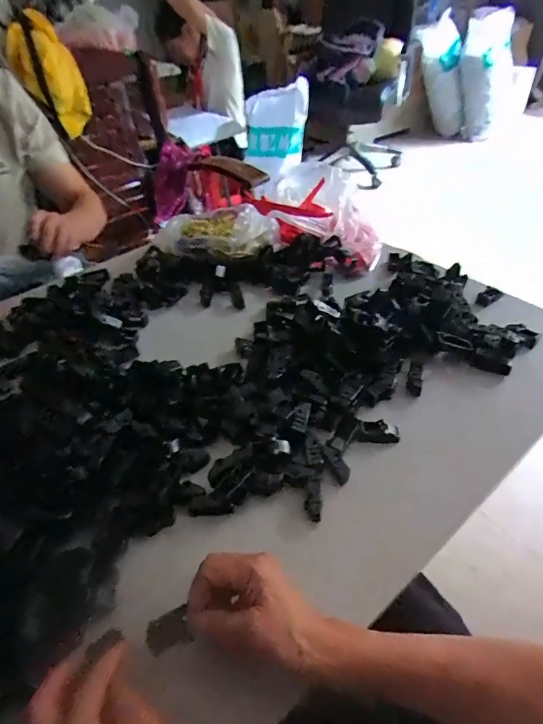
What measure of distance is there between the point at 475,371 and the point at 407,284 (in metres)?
0.158

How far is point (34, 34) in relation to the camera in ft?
3.910

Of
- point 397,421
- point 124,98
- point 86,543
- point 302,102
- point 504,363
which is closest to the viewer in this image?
point 86,543

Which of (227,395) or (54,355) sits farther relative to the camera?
(54,355)

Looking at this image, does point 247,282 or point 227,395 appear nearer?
point 227,395

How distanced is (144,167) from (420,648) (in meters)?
1.602

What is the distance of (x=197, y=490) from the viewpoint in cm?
45.3

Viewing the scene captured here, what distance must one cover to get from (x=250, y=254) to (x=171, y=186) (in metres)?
0.960

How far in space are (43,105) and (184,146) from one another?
0.533 m

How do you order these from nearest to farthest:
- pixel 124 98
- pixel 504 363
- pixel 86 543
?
pixel 86 543
pixel 504 363
pixel 124 98

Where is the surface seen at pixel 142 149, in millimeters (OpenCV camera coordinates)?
(-485, -798, 1571)

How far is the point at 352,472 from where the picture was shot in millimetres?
457

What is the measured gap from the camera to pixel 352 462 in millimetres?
465

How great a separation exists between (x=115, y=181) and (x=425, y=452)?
1.474 metres

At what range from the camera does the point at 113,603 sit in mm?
388

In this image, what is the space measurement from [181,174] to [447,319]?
1247 millimetres

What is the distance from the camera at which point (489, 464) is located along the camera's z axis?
0.469 metres

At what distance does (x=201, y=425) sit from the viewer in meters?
0.509

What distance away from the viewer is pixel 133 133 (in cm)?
152.1

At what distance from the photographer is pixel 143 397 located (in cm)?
51.8

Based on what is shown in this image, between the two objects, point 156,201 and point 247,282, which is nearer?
point 247,282

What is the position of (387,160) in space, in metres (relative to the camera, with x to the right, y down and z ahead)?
(0.667, -1.160, 2.418)

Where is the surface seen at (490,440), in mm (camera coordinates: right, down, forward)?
(254, 91, 493)
